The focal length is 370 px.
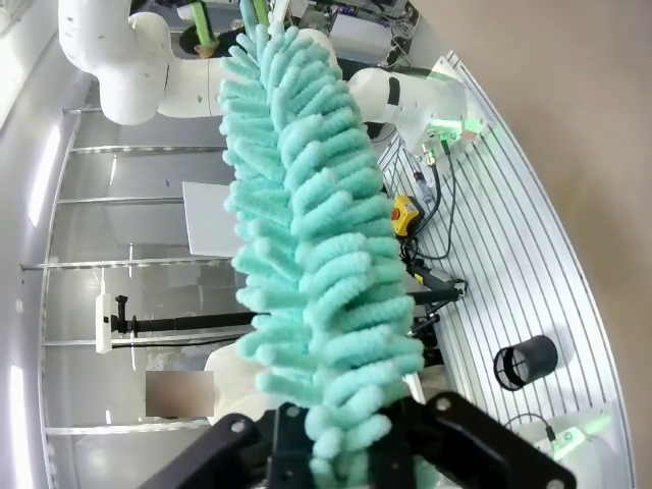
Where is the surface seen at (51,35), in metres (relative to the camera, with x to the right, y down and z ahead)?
(-2.322, -1.830, 2.047)

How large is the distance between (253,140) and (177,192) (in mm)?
3314

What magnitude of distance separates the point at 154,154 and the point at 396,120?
3.160 metres

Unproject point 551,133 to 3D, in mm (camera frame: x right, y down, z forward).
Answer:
(307, -161, 417)

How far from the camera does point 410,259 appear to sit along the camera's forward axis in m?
0.934

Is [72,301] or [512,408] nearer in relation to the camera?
[512,408]

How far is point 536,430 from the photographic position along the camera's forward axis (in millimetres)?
583

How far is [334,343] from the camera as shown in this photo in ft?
0.341

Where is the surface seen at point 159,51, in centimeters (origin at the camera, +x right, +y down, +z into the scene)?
(-24.6, -29.5, 44.3)

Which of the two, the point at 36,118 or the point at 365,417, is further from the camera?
the point at 36,118

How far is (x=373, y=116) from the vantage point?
69.3cm

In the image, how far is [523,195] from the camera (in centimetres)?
61.5

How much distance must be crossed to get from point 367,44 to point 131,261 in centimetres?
226.6

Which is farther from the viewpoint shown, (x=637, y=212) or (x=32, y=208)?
(x=32, y=208)

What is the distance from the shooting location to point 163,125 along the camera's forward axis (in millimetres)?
3356

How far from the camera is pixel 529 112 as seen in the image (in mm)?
447

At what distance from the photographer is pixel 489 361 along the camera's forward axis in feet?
2.332

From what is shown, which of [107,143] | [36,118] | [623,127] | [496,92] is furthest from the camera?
[107,143]

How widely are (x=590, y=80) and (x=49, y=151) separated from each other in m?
3.621

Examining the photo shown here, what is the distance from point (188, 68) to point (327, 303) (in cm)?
53.1

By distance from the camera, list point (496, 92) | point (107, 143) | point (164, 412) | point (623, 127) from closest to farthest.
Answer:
point (623, 127) → point (496, 92) → point (164, 412) → point (107, 143)

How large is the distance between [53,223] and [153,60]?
285.4 cm

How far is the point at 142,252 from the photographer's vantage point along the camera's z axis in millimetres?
2656
